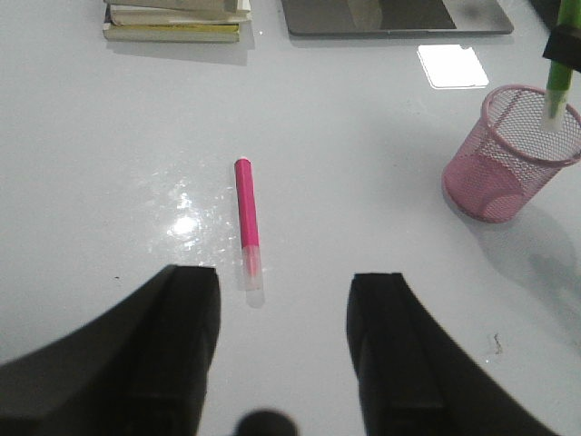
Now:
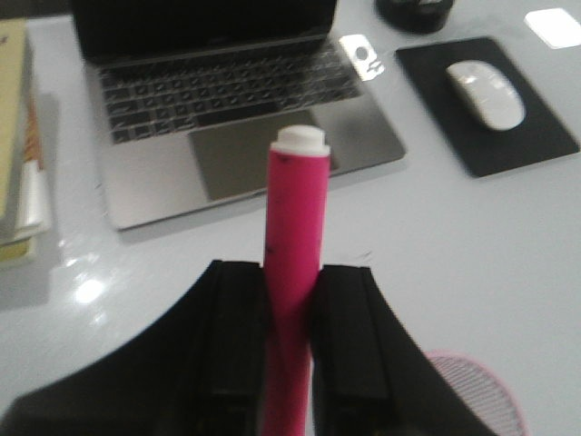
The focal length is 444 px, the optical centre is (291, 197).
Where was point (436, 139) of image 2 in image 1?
[541, 31]
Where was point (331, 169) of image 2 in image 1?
[451, 28]
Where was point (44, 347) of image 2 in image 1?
[243, 86]
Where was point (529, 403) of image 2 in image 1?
out of view
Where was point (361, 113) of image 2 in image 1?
[481, 1]
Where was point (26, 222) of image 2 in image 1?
[241, 7]
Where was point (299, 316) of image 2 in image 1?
moved
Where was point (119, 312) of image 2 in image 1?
[289, 79]
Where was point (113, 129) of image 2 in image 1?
out of view
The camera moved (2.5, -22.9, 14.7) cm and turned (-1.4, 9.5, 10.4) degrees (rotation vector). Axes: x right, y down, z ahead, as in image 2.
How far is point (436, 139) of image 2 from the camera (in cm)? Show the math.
Match in image 1: (541, 31)
Lens distortion: small
With the camera's turn undone = (541, 31) rotated by (1.4, -9.5, -10.4) degrees = (422, -3)
Shift in y = -3 − 139 = -142 px
Pixels from centre = -3 − 197 = -200 px
Depth = (focal length × move down − pixels from centre × move ahead) ÷ shift = (444 × (-22.9) − (-200) × 14.7) ÷ (-142) = (-10167.6 − (-2940)) ÷ (-142) = -7227.6 ÷ (-142) = 50.9 cm
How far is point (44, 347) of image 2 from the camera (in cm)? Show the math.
Match in image 1: (243, 86)
Lens distortion: small
With the camera's turn undone = (243, 86) rotated by (1.4, -9.5, -10.4) degrees = (145, 88)
Shift in y = 88 − 347 = -259 px
Pixels from centre = 88 − 197 = -109 px
Depth = (focal length × move down − pixels from centre × move ahead) ÷ shift = (444 × (-22.9) − (-109) × 14.7) ÷ (-259) = (-10167.6 − (-1602.3)) ÷ (-259) = -8565.3 ÷ (-259) = 33.1 cm
